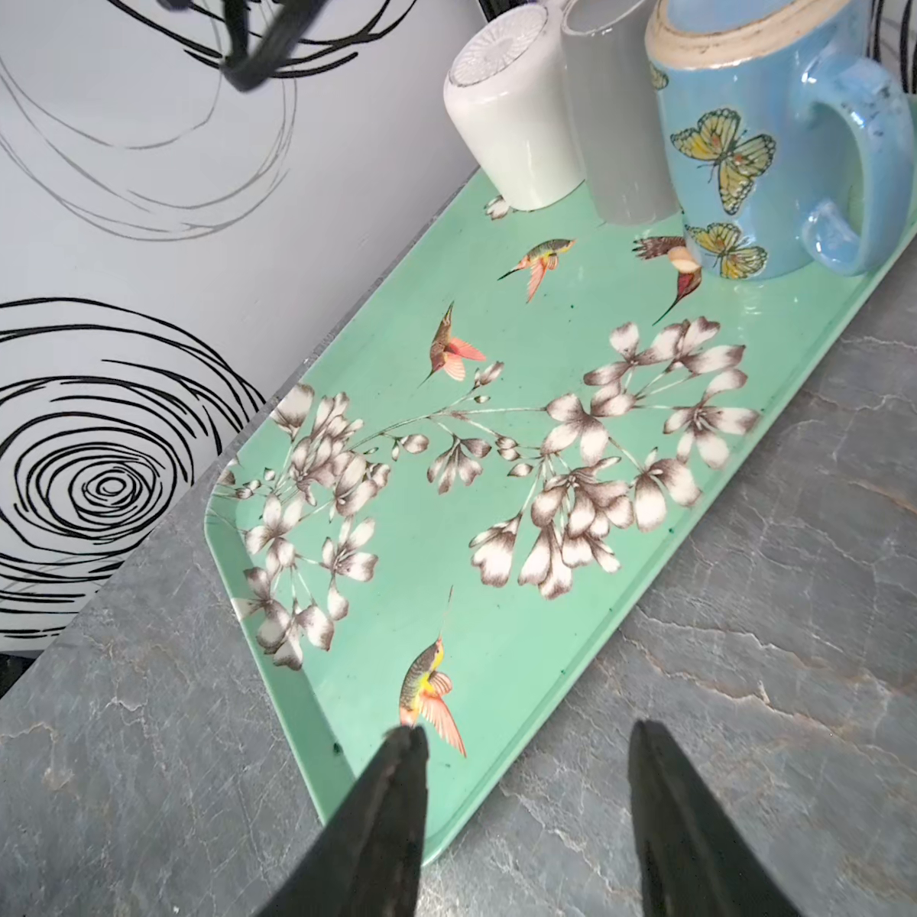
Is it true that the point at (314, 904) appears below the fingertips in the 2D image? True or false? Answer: true
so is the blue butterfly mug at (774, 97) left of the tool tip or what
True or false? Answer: false
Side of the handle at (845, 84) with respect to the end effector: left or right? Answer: right
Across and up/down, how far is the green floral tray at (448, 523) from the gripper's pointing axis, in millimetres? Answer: left 42, then down 79
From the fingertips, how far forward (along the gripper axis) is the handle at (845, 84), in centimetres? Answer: 15.5
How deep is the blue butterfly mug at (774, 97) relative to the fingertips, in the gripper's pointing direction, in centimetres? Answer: 17.2
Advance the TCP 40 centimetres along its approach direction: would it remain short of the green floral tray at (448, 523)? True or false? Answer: false
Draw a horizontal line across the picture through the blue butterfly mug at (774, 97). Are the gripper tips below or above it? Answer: below
